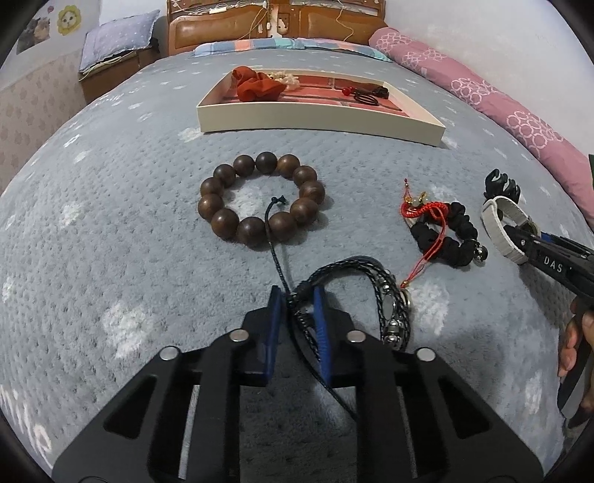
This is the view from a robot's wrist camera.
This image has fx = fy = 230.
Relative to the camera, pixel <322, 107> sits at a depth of 23.1 cm.
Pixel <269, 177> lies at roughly 19.1 cm from the camera.
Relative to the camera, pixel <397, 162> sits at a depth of 22.5 cm.
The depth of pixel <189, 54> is 100.9 cm.
